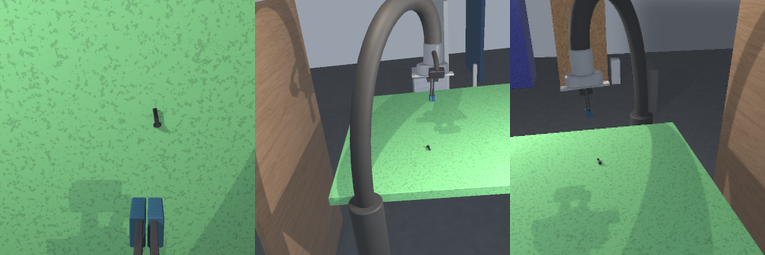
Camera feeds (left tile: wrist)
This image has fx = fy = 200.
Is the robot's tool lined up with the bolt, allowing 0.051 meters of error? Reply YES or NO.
YES
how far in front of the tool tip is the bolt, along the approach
0.158 meters
